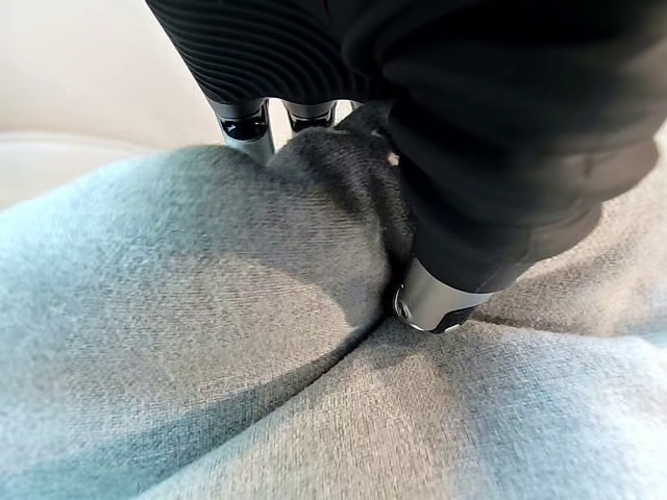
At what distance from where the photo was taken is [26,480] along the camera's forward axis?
82mm

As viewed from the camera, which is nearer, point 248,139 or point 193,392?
point 193,392

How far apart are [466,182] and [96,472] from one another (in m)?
0.12

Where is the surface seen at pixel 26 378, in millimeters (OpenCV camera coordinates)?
(-82, 29, 84)

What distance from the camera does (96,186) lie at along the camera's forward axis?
0.09 m

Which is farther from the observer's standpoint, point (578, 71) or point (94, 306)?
point (94, 306)

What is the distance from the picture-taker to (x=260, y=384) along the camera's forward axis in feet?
0.29

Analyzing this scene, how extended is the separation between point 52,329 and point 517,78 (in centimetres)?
11.4

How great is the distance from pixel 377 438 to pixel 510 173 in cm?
6.7

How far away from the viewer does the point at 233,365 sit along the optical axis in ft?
0.28

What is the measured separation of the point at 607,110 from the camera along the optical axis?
42mm

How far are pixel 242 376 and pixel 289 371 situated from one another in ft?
0.04

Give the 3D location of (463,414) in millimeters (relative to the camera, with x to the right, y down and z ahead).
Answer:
(31, 37, 83)

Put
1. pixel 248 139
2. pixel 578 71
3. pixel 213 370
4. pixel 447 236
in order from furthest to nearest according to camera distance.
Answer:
pixel 248 139 → pixel 213 370 → pixel 447 236 → pixel 578 71

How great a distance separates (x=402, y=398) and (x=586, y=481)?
1.75 inches

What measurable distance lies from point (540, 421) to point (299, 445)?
0.06 m

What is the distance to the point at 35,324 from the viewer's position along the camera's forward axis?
0.277 feet

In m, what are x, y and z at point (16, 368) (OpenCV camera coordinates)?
(-0.085, 0.026, 0.084)

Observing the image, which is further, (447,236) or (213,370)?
(213,370)

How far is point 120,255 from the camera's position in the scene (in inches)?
3.36

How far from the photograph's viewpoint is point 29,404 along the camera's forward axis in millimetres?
84

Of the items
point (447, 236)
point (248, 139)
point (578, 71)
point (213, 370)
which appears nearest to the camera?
point (578, 71)

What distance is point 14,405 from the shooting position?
84 mm
